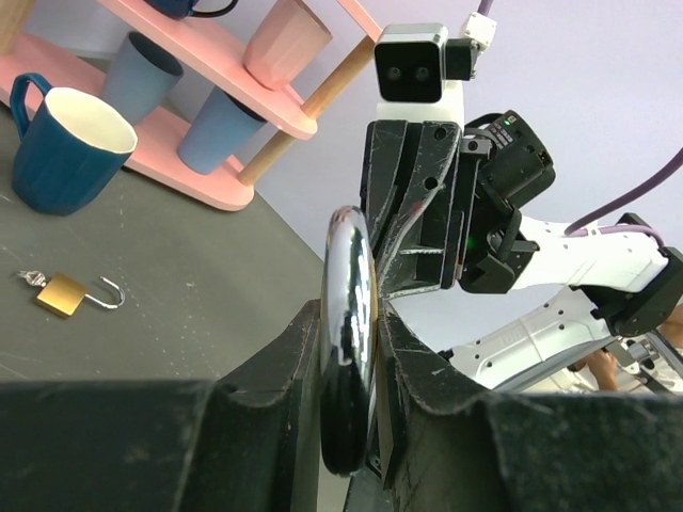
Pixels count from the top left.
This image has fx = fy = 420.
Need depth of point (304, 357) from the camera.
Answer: 9.2 centimeters
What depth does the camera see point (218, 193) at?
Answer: 65.1 centimeters
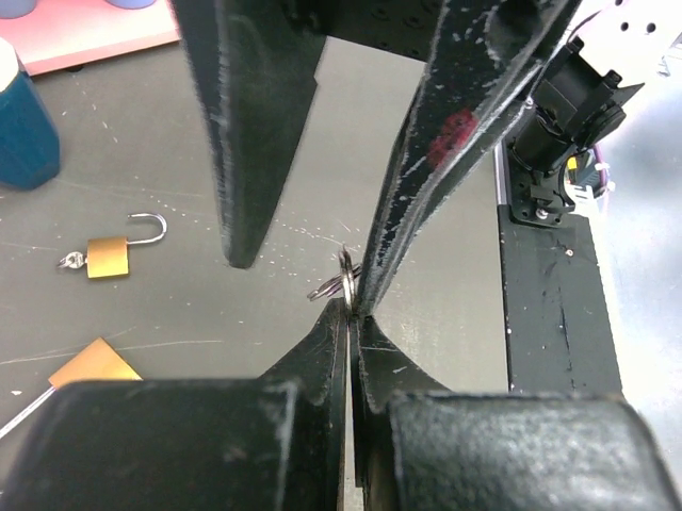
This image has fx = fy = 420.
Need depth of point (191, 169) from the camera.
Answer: 42.3 centimeters
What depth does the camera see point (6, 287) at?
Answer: 34.0 centimeters
